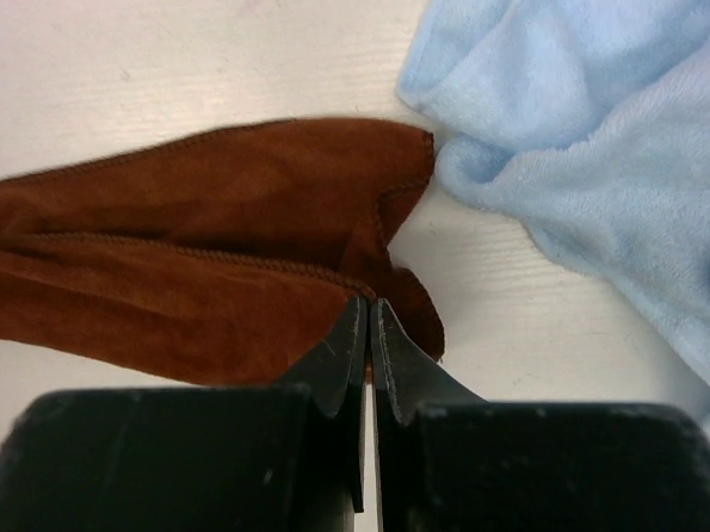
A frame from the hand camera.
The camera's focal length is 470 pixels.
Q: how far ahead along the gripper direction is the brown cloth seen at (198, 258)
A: Approximately 7.1 centimeters.
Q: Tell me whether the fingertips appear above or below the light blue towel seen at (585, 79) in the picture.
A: The fingertips appear below the light blue towel seen at (585, 79) in the picture.
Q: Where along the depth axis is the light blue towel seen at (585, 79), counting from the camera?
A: I'd say 19.2 centimeters.
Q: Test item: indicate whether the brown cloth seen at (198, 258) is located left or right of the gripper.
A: I'd say left.
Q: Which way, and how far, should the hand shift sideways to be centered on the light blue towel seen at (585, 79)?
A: My estimate is 8.9 centimeters right.
